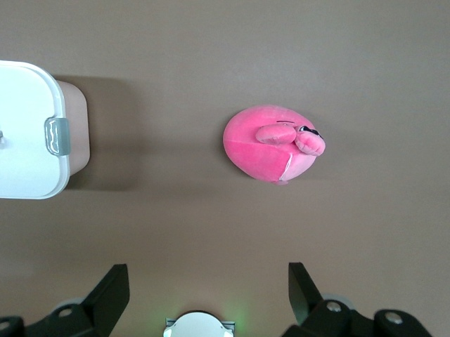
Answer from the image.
If a tool sweeps the toy rightward in the camera image, does the toy get closer to the lid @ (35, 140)? No.
Making a two-panel strip of the lid and the toy arranged as they are in the photo, which panel goes on the left, the lid or the toy? The lid.
